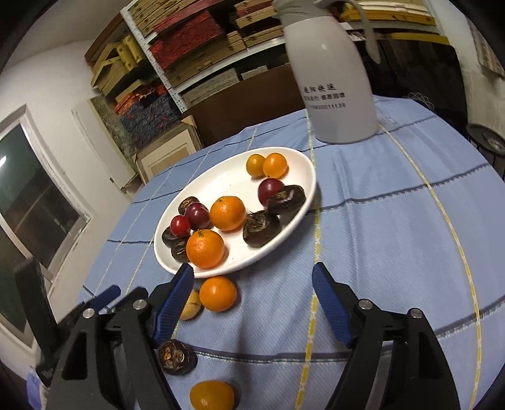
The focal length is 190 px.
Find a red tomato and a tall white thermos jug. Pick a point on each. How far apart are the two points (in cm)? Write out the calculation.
Red tomato: pixel (180, 225), depth ≈ 24.5 cm
Tall white thermos jug: pixel (331, 73), depth ≈ 22.7 cm
Difference in the image plane ≈ 32.4 cm
Depth difference = 24.5 - 22.7 = 1.8 cm
Distance = √(difference in the image plane² + depth difference²) = √(32.4² + 1.8²) = 32.4 cm
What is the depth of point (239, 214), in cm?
23.9
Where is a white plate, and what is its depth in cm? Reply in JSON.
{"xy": [221, 183], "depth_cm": 36.5}
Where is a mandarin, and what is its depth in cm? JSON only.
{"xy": [218, 293], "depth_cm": 17.0}
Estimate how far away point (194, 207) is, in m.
0.27
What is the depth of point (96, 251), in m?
1.02
